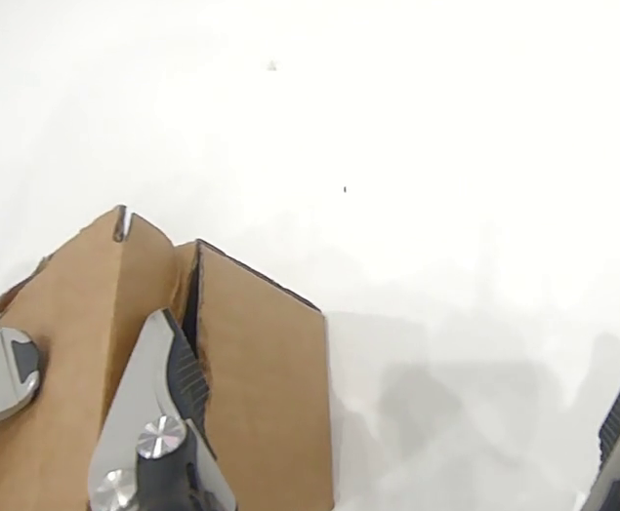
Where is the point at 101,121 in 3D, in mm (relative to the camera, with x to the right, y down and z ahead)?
(-135, -87, 340)

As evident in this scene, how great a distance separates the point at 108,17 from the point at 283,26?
167 millimetres

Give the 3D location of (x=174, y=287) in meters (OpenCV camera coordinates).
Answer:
(-0.037, 0.010, 0.142)

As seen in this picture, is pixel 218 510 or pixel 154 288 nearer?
pixel 218 510

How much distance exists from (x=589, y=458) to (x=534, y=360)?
0.04 metres

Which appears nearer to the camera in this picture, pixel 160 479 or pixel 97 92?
pixel 160 479

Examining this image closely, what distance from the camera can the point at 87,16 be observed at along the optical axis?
1.343 ft

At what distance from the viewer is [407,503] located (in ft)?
0.54

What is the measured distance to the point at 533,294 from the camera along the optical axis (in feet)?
0.58

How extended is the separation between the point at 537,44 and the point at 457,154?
0.241 feet

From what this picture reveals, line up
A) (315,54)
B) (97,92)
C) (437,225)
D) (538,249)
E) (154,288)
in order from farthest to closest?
(97,92) → (315,54) → (437,225) → (538,249) → (154,288)

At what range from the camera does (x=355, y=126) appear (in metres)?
0.25

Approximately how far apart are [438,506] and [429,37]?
0.23 m

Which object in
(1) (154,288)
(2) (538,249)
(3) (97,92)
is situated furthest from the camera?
(3) (97,92)

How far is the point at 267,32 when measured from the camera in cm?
31.3

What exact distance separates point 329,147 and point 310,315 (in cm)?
10.1

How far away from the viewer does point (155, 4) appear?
37.9cm

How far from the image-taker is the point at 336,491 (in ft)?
0.58

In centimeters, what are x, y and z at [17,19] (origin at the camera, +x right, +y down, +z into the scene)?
(-25.3, -20.6, 45.6)

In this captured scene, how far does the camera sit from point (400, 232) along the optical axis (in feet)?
0.70

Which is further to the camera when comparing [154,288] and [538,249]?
[538,249]

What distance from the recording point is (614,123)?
19.0 centimetres

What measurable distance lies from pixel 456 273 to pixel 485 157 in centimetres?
5.9
